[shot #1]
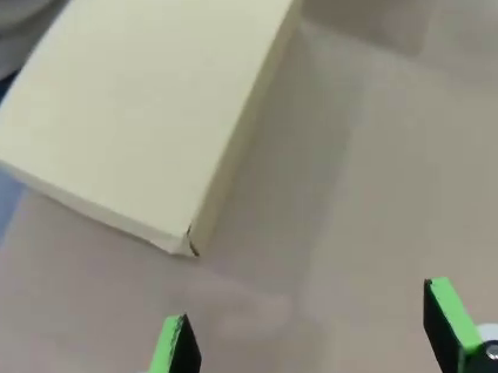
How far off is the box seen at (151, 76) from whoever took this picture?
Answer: Approximately 37 cm
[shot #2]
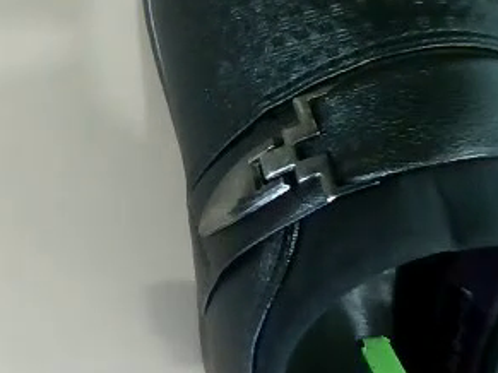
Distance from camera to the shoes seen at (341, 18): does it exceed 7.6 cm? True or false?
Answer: True
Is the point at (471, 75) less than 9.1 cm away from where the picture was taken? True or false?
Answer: False
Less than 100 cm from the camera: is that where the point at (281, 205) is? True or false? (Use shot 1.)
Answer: True
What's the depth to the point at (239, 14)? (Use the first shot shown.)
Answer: Approximately 40 cm
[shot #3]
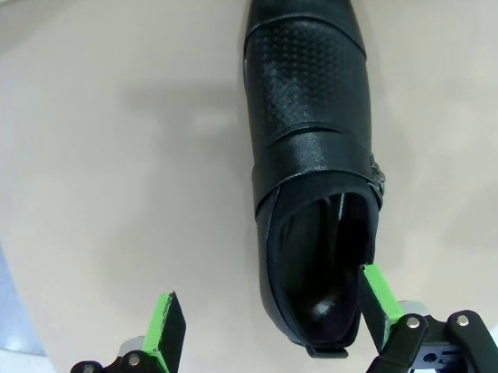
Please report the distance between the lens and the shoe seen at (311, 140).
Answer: Approximately 16 cm
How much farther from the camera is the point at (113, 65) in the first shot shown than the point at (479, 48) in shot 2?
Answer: 24 cm
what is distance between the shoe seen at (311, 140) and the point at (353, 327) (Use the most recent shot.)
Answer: Approximately 12 cm
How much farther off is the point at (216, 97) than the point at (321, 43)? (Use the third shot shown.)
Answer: Approximately 4 cm
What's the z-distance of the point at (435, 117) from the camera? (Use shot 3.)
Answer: Approximately 25 cm
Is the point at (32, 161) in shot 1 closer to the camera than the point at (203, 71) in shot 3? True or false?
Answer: False
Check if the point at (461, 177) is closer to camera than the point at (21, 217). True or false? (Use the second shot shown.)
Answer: True
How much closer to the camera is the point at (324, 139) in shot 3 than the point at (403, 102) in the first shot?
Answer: 35 cm
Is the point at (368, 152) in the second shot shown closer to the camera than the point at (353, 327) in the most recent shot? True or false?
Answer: True
